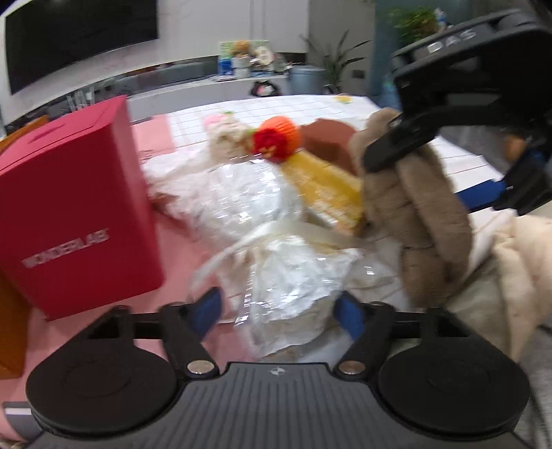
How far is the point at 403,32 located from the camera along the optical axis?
5.973 feet

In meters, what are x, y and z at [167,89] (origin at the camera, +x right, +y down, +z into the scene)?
(-0.730, -0.928, 1.402)

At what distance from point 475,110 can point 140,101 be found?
1.726 metres

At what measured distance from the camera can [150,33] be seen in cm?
115.3

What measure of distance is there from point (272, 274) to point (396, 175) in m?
0.083

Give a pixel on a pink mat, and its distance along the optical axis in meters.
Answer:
(179, 249), 0.190 meters

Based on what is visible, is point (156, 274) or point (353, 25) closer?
point (156, 274)

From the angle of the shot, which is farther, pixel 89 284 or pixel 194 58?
pixel 194 58

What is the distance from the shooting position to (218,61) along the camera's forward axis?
1.565 m

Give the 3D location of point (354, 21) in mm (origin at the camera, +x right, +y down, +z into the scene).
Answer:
(701, -1924, 1710)

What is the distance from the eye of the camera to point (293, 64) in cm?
175.3

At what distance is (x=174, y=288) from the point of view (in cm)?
16.2

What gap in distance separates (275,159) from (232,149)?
0.157 feet

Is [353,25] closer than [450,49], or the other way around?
[450,49]

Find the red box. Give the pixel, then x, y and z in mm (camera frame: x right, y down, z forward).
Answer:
(69, 207), at (-103, -12, 96)

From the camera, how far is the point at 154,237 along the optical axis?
0.561 feet

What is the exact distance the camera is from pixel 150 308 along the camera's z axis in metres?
0.148

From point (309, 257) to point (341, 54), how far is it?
2.204 metres

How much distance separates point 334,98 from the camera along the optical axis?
0.597 meters
